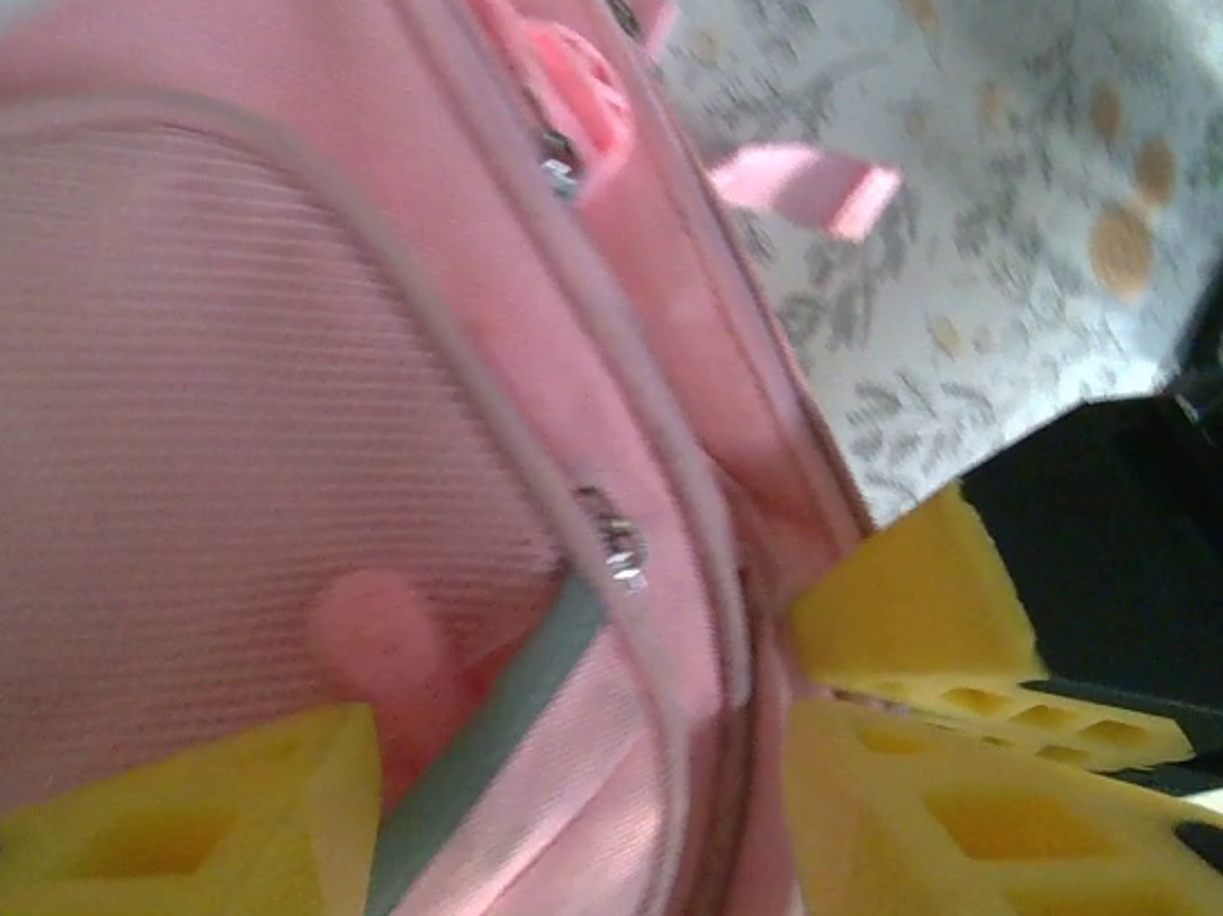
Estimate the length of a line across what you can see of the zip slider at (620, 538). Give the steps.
Real size ≈ 1.7 cm
Edge pixels: (598, 488), (641, 587)
Size in pixels = sqrt((641 - 598)^2 + (587 - 488)^2) = 108 px
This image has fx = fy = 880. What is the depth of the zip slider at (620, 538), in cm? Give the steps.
Depth = focal length * real size / size in pixels = 880 * 1.7 / 108 = 13.9 cm
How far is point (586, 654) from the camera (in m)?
0.123
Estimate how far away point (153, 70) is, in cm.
10.6
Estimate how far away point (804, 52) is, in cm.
28.5
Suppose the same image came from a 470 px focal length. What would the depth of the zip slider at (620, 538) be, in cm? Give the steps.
Depth = focal length * real size / size in pixels = 470 * 1.7 / 108 = 7.4 cm
